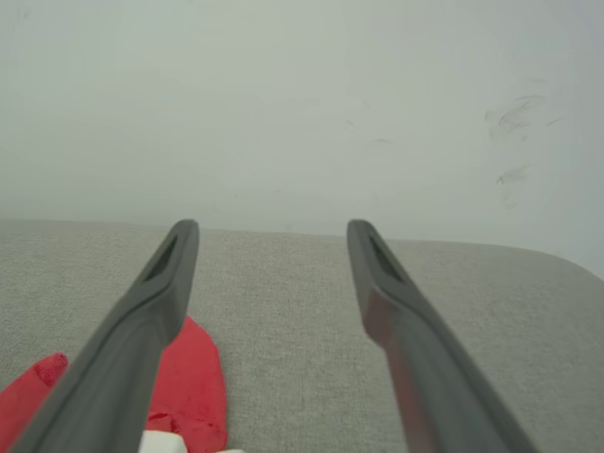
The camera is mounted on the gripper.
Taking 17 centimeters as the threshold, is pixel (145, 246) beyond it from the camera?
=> yes
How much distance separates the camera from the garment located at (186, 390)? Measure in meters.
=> Roughly 0.223 meters from the viewpoint.
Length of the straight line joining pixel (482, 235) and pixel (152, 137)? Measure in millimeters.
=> Looks like 575 millimeters.
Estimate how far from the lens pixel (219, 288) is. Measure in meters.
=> 0.334 meters or so.
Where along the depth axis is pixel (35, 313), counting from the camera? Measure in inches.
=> It's roughly 11.3 inches from the lens.
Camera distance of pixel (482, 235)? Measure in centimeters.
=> It's roughly 66.3 centimeters from the lens.
